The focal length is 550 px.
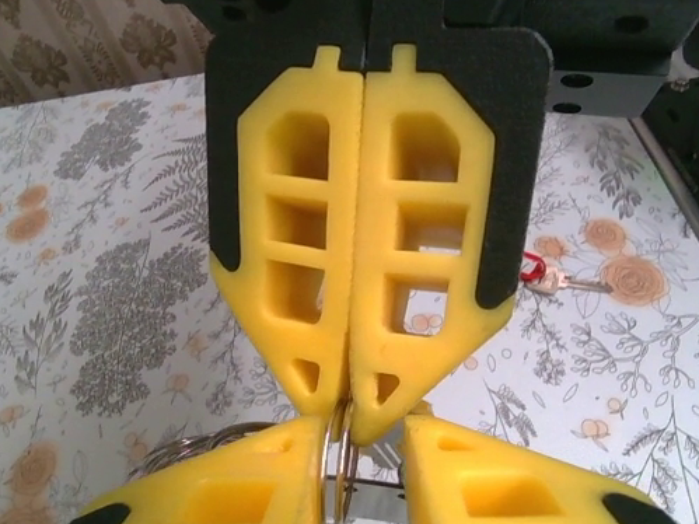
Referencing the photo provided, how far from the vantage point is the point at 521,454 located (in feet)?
0.246

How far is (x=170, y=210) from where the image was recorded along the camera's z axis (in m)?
0.472

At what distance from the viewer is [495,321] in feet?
0.277

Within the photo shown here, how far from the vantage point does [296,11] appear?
83mm

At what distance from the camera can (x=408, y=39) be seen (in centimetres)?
7.7

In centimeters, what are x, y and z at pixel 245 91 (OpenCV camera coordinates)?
(-1.7, -2.7, 8.6)

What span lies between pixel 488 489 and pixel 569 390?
10.44 inches

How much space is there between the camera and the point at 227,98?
0.088 meters

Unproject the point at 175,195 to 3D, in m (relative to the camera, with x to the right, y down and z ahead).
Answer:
(-0.154, -0.060, 0.483)

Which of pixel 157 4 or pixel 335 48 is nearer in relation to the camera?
pixel 335 48

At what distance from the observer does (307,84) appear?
0.083m

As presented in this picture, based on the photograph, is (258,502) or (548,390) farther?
(548,390)

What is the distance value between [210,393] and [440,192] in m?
0.304

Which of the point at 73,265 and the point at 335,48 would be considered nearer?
the point at 335,48

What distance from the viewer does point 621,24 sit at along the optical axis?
99 mm

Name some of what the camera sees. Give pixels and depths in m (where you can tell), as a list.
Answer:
- ring (341, 471)
- red-tagged key (537, 273): 0.361 m

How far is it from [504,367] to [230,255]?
10.51 inches

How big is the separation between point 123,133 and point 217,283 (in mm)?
529
